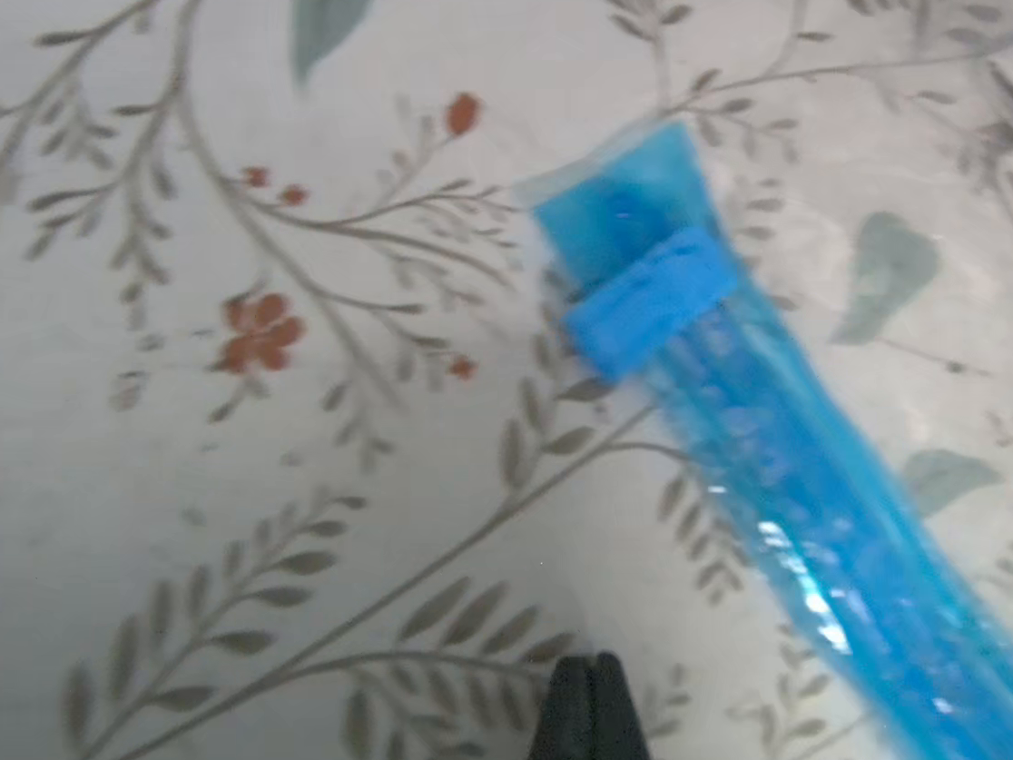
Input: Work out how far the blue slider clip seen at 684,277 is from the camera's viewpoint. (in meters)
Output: Looks like 0.105 m.
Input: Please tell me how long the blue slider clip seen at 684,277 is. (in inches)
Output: It measures roughly 1.2 in.
